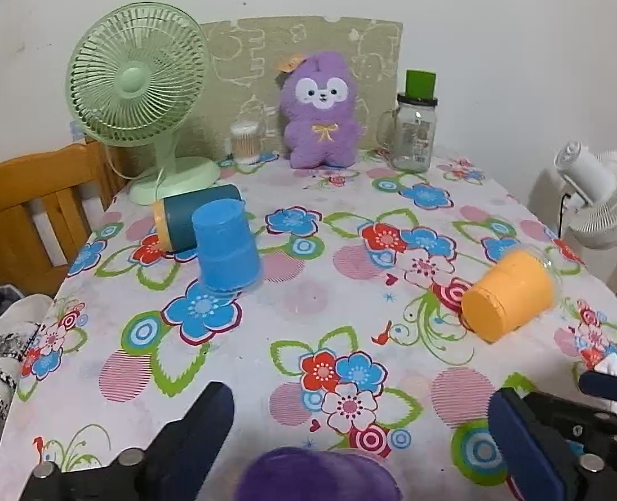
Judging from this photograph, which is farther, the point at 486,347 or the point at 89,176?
the point at 89,176

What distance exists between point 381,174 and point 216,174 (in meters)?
0.295

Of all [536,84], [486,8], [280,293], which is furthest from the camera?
[536,84]

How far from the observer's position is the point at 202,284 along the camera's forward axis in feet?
1.203

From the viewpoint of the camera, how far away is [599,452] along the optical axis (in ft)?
0.255

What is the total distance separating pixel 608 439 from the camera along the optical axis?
3.15 inches

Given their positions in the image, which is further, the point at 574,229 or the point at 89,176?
the point at 574,229

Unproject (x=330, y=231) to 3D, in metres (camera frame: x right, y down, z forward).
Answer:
(0.028, -0.024, 0.441)

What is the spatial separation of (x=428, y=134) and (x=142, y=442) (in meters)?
0.600

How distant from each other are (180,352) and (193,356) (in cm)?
1.5

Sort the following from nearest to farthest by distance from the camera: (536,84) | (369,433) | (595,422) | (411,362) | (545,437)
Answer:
(545,437) < (595,422) < (369,433) < (411,362) < (536,84)

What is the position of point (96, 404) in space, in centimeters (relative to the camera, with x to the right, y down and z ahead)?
(-19.2, 12.5, 24.0)

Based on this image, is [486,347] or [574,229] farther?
[574,229]

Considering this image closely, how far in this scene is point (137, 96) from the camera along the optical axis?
0.403 meters

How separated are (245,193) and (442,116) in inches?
18.49

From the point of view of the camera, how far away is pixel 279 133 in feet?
2.245

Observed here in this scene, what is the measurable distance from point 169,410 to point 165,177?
436 mm

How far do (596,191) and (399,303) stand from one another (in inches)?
27.09

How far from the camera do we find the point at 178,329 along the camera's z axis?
1.024 feet

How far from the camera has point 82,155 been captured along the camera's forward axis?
23.02 inches

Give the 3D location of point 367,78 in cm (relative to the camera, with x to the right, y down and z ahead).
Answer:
(10.7, -35.3, 63.6)

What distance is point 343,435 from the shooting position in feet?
0.722

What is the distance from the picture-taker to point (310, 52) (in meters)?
0.597
